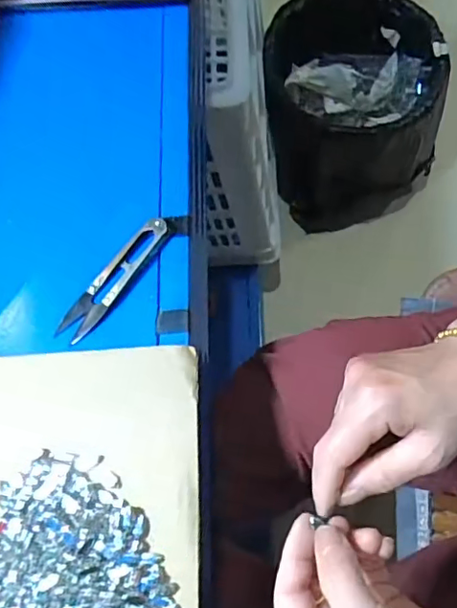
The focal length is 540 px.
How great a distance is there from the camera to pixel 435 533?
46.4 cm

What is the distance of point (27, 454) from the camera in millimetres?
364

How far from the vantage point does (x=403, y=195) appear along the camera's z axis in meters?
1.048

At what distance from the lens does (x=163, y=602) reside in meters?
0.316

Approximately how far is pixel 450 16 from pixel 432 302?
1054 millimetres

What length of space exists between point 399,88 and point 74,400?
75.4cm

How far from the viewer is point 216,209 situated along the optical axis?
80.5 centimetres

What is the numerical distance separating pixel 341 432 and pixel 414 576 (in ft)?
0.823

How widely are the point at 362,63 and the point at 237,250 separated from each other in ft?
1.321

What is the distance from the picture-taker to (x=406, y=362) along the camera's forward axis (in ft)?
0.889

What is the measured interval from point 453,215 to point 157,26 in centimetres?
113.6

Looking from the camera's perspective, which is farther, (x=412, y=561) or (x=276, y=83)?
(x=276, y=83)

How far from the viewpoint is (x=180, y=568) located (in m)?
0.324

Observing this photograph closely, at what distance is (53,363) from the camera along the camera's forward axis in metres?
0.383

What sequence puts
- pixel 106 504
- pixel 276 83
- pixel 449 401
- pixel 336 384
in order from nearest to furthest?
pixel 449 401, pixel 106 504, pixel 336 384, pixel 276 83

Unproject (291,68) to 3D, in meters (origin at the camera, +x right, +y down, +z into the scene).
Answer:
(0.112, -0.377, 0.901)

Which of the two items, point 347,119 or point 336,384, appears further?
point 347,119

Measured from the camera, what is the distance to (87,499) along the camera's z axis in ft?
1.127

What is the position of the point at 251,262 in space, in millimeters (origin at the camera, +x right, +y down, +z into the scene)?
(49, -69, 957)

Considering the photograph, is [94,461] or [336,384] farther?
[336,384]

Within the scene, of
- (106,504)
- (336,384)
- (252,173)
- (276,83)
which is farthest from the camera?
(276,83)

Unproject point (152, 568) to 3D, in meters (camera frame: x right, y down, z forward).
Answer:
(-0.041, 0.156, 0.324)

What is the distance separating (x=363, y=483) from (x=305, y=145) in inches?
30.42
